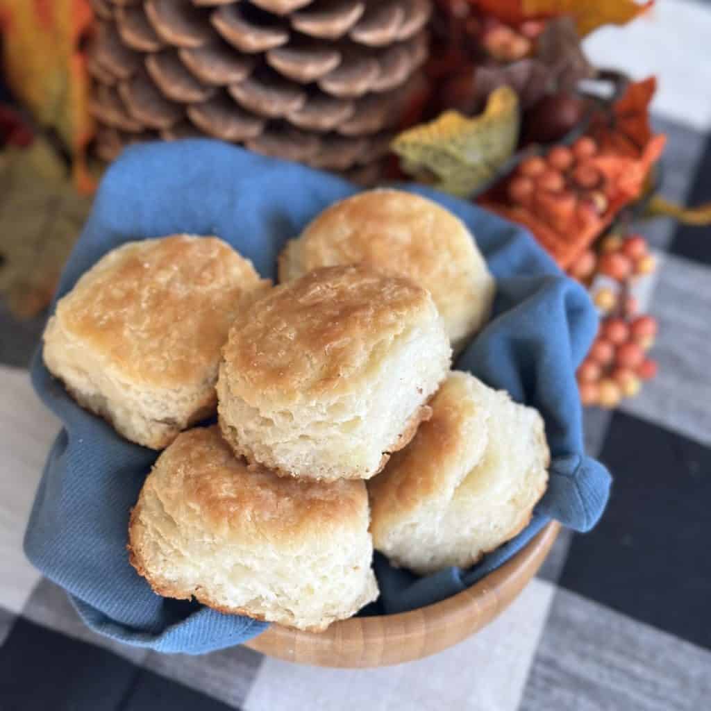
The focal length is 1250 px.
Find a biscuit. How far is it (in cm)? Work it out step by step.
Position in the image: (253, 537)
Edges: (139, 499), (376, 582)
Span in the image = √((376 − 139)² + (582 − 499)²) = 251 px
True span ≈ 6.8 cm
Distance from the camera = focal length × true span / span in the image = 1250 × 6.8 / 251 = 33.9 cm
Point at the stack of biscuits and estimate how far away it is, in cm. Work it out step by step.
Position in the image: (303, 407)
Edges: (47, 346), (544, 467)
Span in the image = √((544 − 47)² + (467 − 346)²) = 512 px
True span ≈ 14.5 cm
Distance from the camera = focal length × true span / span in the image = 1250 × 14.5 / 512 = 35.4 cm
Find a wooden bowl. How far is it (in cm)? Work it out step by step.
Position in the image: (414, 622)
Edges: (252, 648), (557, 534)
Span in the image = √((557 − 252)² + (648 − 534)²) = 326 px
True span ≈ 9.0 cm
Distance from the camera = focal length × true span / span in the image = 1250 × 9.0 / 326 = 34.5 cm
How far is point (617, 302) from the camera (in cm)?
48.0
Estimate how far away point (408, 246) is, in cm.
39.8
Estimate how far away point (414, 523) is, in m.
0.354
